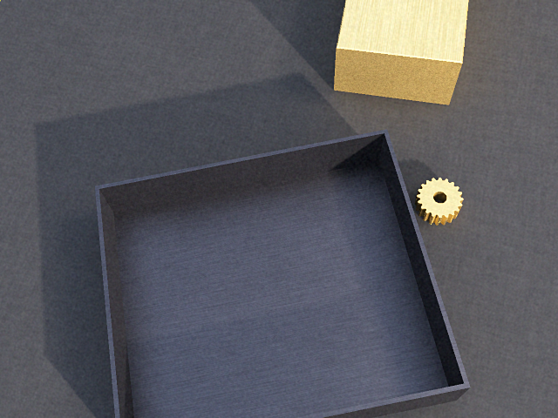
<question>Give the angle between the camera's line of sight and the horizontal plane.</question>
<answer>About 64 deg</answer>
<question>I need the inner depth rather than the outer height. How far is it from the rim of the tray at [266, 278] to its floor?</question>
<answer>About 3.9 cm</answer>
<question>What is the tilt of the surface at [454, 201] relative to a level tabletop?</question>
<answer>About 1 deg</answer>
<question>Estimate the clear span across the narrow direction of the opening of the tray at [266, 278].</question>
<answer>About 17.5 cm</answer>
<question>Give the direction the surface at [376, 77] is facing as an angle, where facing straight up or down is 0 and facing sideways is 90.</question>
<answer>About 90 deg</answer>
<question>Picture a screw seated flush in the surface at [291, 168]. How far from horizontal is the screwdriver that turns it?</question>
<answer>About 0 deg</answer>
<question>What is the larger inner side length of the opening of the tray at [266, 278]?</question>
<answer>About 20.0 cm</answer>
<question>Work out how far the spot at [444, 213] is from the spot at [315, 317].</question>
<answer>About 11.5 cm</answer>
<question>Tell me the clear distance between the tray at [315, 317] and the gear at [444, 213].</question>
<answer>About 1.3 cm</answer>
